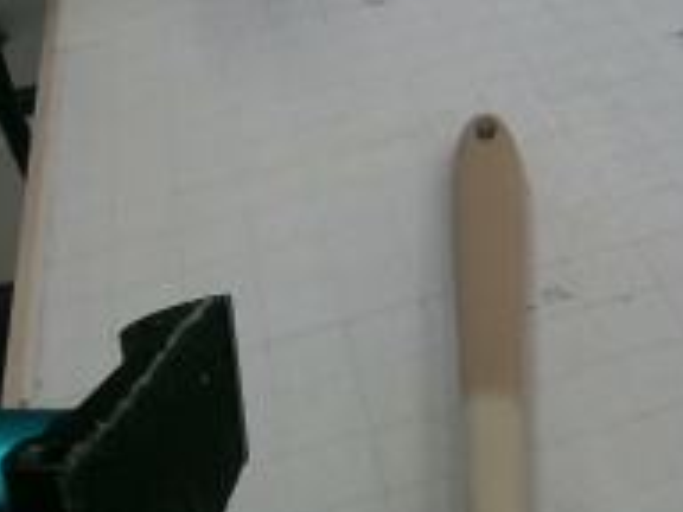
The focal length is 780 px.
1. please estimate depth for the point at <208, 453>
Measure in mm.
91 mm
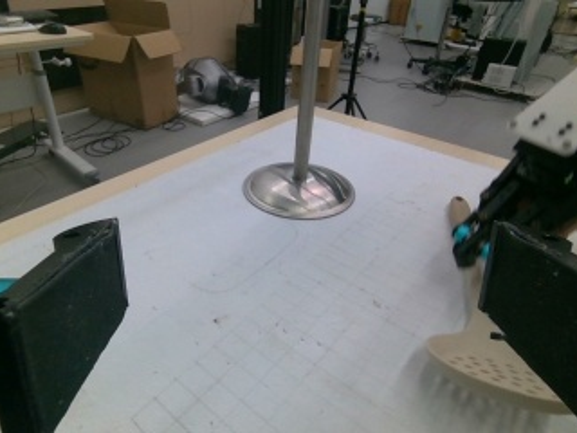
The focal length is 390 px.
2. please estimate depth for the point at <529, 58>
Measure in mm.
3181 mm
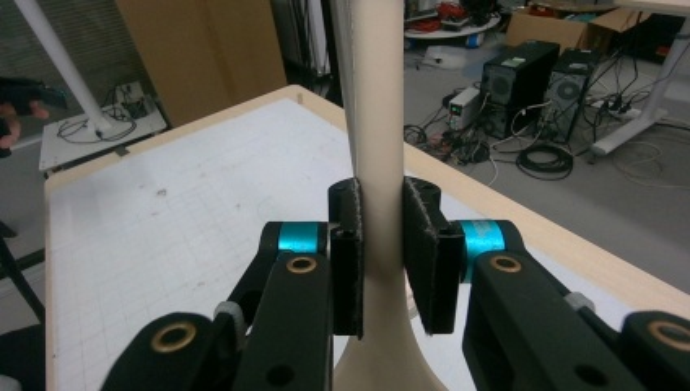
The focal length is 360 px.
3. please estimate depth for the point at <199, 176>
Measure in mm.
621 mm
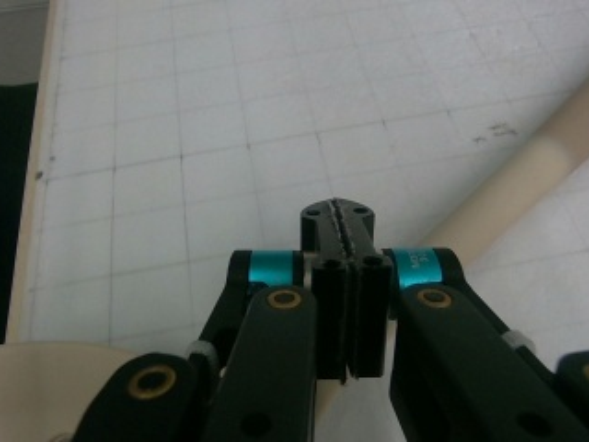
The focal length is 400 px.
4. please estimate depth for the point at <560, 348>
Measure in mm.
107 mm
